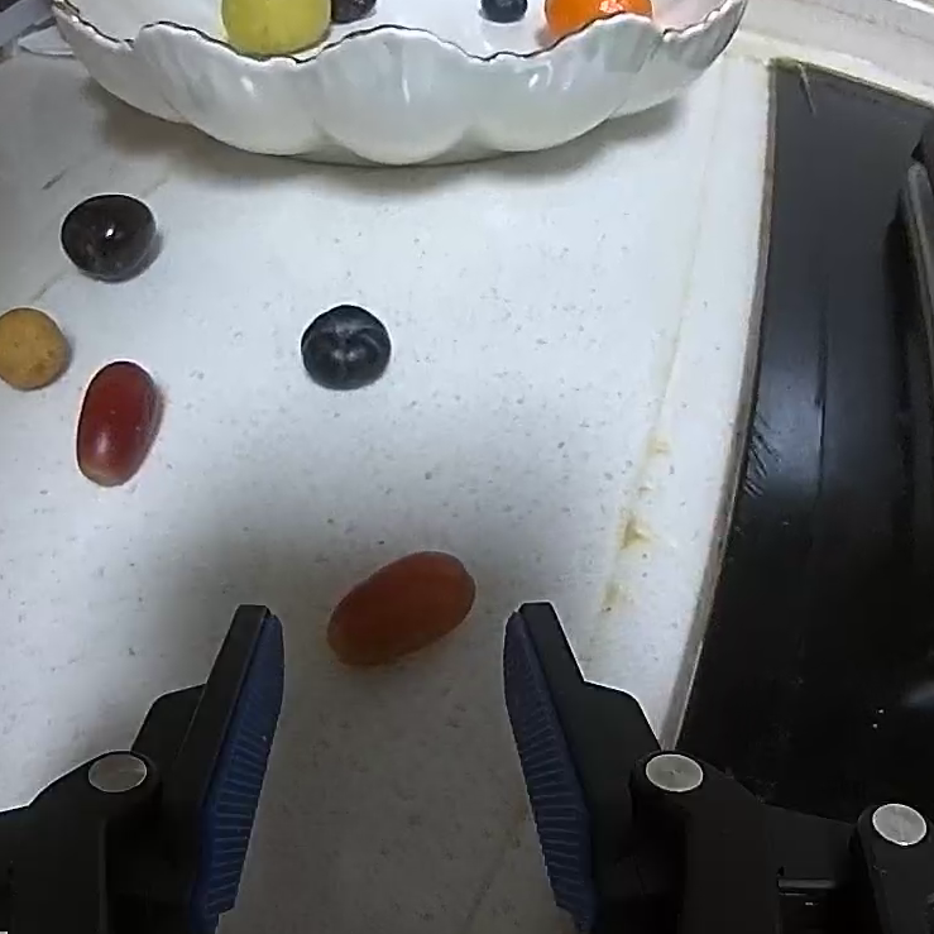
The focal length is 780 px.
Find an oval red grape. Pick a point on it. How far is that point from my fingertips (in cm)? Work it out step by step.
Where the fingertips would meet: at (398, 629), depth: about 12.9 cm
Oval red grape: at (400, 606), depth: about 14.1 cm
Forward = object depth - fingertip depth = 14.1 - 12.9 = 1.2 cm
Right of the fingertips: about 0.0 cm
Down from the fingertips: about -0.1 cm
Distance = sqrt(forward^2 + right^2 + down^2) = sqrt(1.2^2 + 0.0^2 + (-0.1)^2) = 1.2 cm
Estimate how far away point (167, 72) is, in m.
0.205
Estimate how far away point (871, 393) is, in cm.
18.0
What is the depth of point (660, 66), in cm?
21.1
